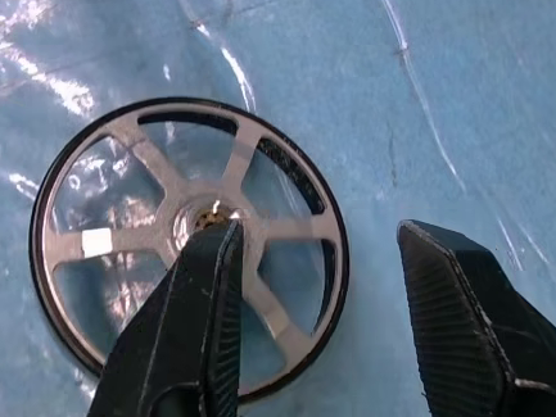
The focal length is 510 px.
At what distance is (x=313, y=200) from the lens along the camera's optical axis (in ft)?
0.50

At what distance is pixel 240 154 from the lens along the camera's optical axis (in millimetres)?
137

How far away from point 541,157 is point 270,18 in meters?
0.11

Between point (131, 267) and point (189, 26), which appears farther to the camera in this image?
point (189, 26)

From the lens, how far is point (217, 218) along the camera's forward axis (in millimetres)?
115

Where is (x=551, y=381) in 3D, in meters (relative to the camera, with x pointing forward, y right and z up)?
(0.060, 0.032, -0.020)

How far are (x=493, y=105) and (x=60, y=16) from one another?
15.3 centimetres

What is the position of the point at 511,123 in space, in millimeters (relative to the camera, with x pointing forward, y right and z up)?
(186, 85, 31)

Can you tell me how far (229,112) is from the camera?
143 millimetres

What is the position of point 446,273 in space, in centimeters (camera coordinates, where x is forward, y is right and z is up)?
(7.8, 2.5, -1.0)

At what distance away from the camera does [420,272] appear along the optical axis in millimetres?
90

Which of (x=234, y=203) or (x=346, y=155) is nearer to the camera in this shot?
(x=234, y=203)

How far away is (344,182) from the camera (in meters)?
0.17

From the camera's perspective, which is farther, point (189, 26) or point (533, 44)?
point (533, 44)

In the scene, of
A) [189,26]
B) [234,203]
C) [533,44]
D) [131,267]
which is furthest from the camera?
[533,44]

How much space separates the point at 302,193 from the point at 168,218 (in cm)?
5.3

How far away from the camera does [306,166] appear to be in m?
0.15

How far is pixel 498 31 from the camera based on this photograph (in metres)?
0.20

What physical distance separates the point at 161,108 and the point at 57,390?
7.8 cm

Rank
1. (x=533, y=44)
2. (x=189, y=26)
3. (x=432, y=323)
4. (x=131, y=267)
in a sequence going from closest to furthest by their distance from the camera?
(x=432, y=323) → (x=131, y=267) → (x=189, y=26) → (x=533, y=44)

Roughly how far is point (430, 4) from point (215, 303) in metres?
0.17

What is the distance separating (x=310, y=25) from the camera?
18.0 cm

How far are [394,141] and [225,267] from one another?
0.370ft
